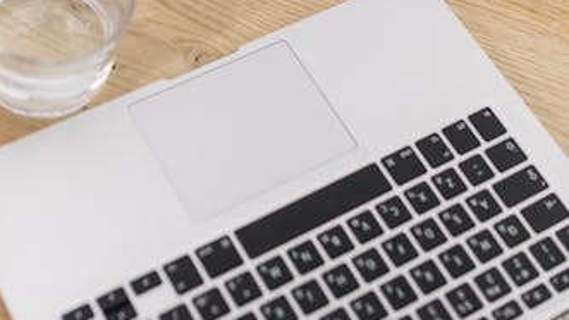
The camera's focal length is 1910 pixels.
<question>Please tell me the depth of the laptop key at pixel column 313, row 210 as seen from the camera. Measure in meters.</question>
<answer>The camera is separated from the laptop key at pixel column 313, row 210 by 0.949 meters.</answer>
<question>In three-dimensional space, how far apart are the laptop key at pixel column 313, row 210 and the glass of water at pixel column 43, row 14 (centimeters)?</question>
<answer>The Euclidean distance from the laptop key at pixel column 313, row 210 to the glass of water at pixel column 43, row 14 measures 17.6 centimeters.</answer>
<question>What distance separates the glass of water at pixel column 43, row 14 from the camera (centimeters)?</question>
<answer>The estimated depth of the glass of water at pixel column 43, row 14 from the camera is 100.5 centimeters.</answer>
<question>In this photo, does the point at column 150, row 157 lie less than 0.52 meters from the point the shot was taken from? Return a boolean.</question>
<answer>False</answer>
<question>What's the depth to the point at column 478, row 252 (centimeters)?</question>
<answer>The estimated depth of the point at column 478, row 252 from the camera is 94.5 centimeters.</answer>
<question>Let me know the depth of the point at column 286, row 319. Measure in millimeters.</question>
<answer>The distance from the camera to the point at column 286, row 319 is 916 millimeters.</answer>
